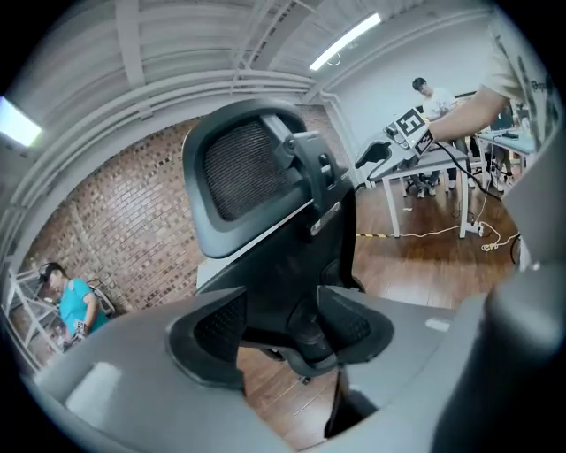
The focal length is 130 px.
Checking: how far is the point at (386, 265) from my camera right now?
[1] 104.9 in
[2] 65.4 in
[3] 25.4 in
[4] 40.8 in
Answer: 4
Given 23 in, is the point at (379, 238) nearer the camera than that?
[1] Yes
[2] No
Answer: 2
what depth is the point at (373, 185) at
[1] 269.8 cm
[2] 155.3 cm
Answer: 1
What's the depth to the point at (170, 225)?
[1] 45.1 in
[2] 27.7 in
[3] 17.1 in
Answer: 1
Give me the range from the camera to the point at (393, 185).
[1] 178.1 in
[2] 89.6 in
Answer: 2
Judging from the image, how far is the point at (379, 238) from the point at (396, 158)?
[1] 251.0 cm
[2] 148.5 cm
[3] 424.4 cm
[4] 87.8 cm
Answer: 2
